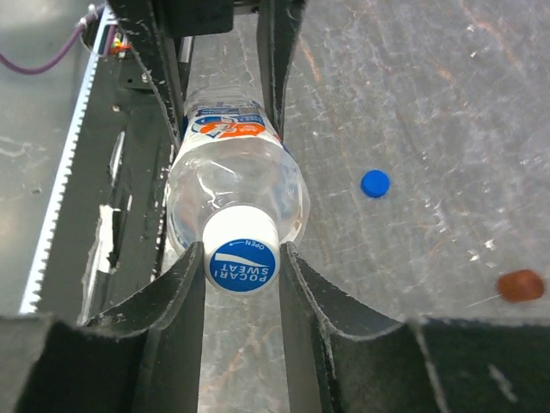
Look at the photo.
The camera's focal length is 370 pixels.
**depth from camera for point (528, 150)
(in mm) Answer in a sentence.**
From the look of it, point (528, 150) is 454 millimetres from the camera.

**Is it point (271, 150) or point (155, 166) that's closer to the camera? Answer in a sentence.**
For point (271, 150) versus point (155, 166), closer to the camera is point (271, 150).

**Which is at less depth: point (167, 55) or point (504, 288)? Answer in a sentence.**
Between point (167, 55) and point (504, 288), the one closer to the camera is point (167, 55).

